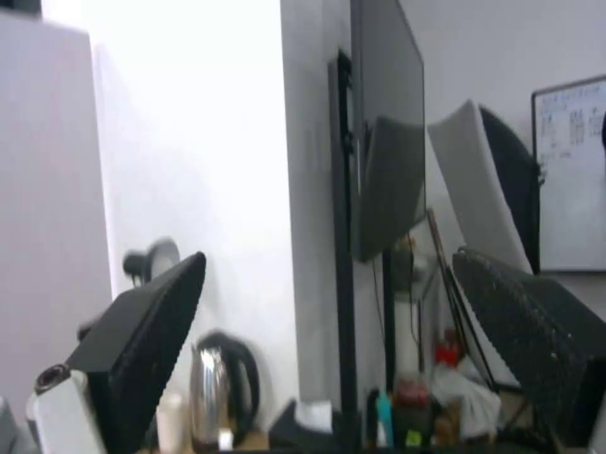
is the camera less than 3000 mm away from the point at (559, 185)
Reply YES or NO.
YES
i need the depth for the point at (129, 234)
1131 mm.
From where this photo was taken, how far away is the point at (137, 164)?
It's about 1068 mm away.
